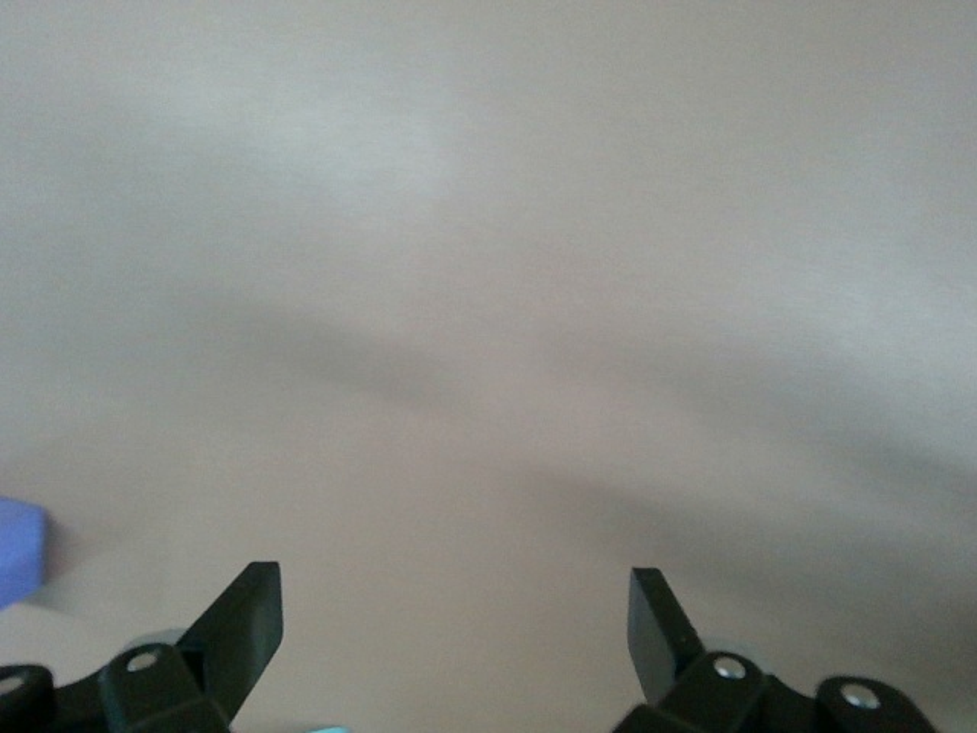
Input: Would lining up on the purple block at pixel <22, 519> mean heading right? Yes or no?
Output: No
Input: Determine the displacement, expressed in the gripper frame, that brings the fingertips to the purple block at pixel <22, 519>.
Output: 0.278 m to the left, 0.045 m down and 0.191 m forward
